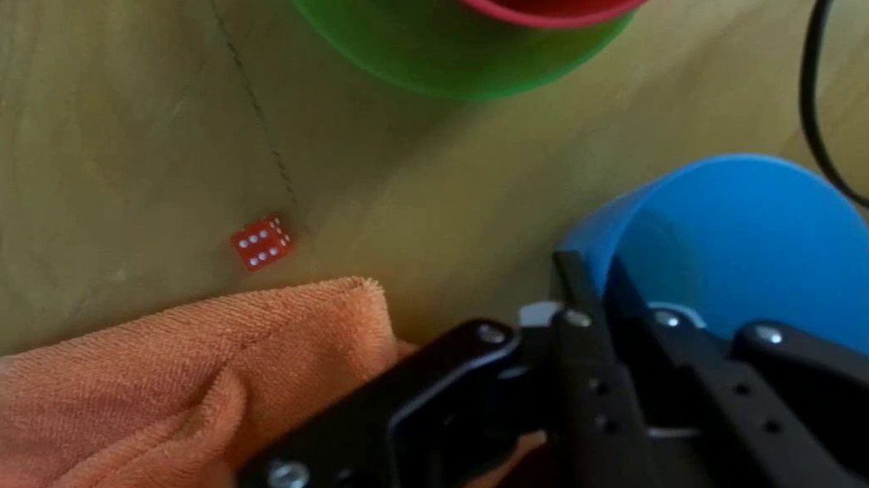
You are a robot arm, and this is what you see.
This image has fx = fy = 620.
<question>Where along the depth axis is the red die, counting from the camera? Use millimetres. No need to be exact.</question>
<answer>220 mm.</answer>
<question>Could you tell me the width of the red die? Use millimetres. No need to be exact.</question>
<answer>19 mm.</answer>
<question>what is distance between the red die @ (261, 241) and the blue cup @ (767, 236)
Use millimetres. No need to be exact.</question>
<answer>168 mm.</answer>
